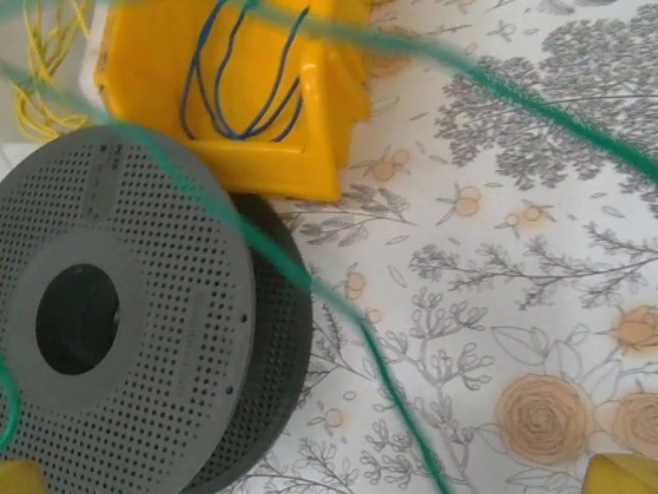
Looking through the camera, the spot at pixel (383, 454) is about 25.5 centimetres away.
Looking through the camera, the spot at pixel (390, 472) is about 25.1 centimetres away.
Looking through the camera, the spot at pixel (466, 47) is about 28.7 centimetres away.
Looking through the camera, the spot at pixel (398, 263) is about 27.3 centimetres away.
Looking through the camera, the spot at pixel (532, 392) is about 23.8 centimetres away.
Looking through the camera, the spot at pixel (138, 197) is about 25.7 centimetres away.
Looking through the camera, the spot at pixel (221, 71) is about 30.7 centimetres away.
